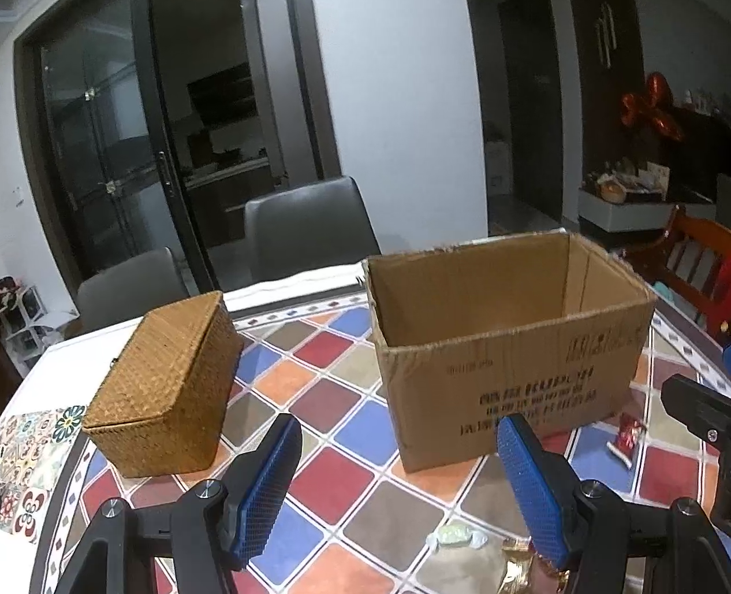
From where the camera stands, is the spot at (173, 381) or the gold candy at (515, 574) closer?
Between the spot at (173, 381) and the gold candy at (515, 574), the one more in the foreground is the gold candy at (515, 574).
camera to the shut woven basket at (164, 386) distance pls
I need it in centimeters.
The shut woven basket at (164, 386) is at a depth of 33.1cm.
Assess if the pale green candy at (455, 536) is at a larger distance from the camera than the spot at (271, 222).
no
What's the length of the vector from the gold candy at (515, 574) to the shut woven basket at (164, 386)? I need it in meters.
A straight line from the gold candy at (515, 574) to the shut woven basket at (164, 386) would be 0.375m long.
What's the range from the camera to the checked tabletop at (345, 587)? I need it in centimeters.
The checked tabletop at (345, 587) appears at a camera distance of 21.0cm.
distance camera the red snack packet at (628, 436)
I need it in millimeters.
The z-distance from the camera to the red snack packet at (628, 436) is 247mm.
